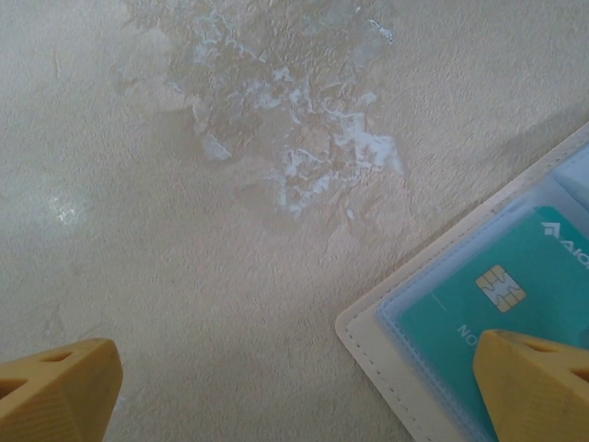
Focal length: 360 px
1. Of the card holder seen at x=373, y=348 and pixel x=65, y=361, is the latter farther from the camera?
No
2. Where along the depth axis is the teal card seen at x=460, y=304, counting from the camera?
About 101 millimetres.
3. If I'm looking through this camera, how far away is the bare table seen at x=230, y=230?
That's 119 millimetres.
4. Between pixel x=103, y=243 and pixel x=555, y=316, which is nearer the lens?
Pixel x=555, y=316 sits closer.
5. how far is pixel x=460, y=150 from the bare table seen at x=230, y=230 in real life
I'd say 78 millimetres.
